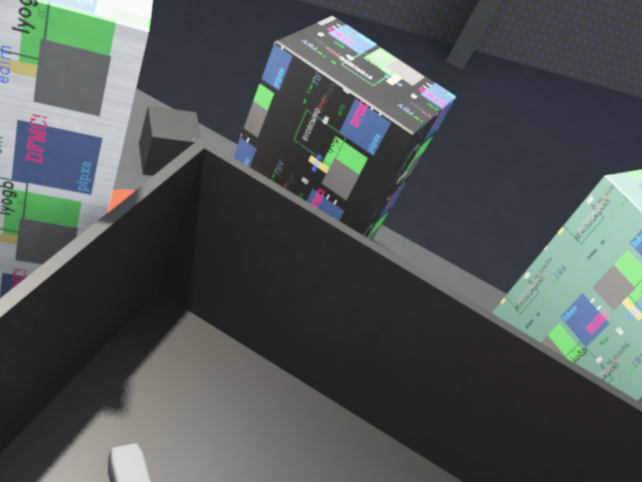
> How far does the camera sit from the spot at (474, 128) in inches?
It's roughly 100.7 inches from the lens.
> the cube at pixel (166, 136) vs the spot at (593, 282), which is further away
The farther one is the cube at pixel (166, 136).
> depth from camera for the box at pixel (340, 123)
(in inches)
About 15.0 inches from the camera.
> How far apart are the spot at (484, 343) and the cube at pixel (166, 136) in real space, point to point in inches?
It's about 10.5 inches.
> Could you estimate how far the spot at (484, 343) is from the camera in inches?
Somewhere near 14.3 inches.
